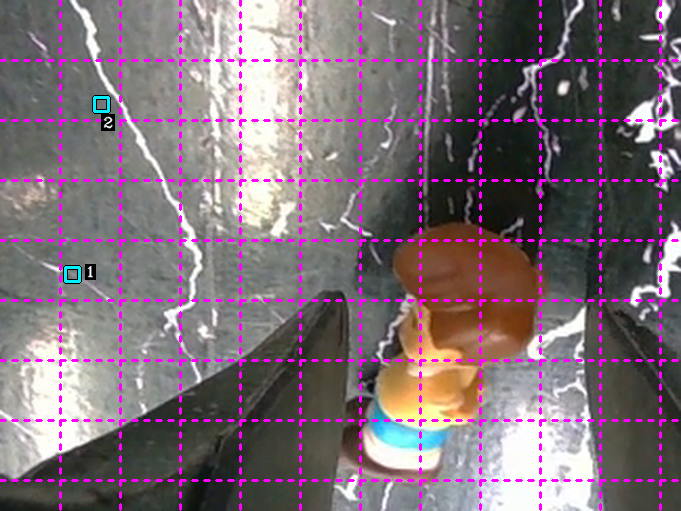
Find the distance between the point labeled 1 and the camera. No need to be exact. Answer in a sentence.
That's 17 cm.
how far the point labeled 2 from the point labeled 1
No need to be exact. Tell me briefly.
4 cm
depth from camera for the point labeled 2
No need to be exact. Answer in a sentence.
It's 16 cm away.
